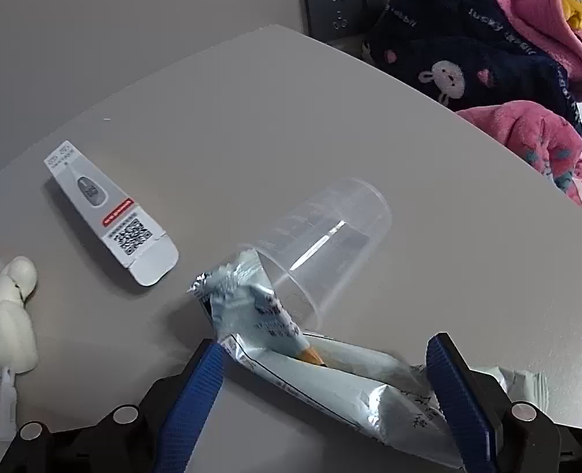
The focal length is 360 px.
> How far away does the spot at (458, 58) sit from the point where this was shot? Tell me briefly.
The depth of the spot at (458, 58) is 11.8 inches.
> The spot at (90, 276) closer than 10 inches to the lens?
yes
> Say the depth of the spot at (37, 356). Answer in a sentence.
The distance between the lens and the spot at (37, 356) is 5.9 inches.
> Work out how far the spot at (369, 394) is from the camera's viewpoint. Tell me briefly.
The spot at (369, 394) sits 3.8 inches from the camera.
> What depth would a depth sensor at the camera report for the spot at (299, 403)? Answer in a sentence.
The distance between the lens and the spot at (299, 403) is 4.8 inches.
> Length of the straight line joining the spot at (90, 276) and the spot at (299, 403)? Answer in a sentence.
Measured point to point, the spot at (90, 276) and the spot at (299, 403) are 5.4 inches apart.
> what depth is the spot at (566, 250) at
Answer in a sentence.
The distance from the camera to the spot at (566, 250) is 5.4 inches.
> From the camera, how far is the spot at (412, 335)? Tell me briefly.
The camera depth at the spot at (412, 335) is 5.2 inches.
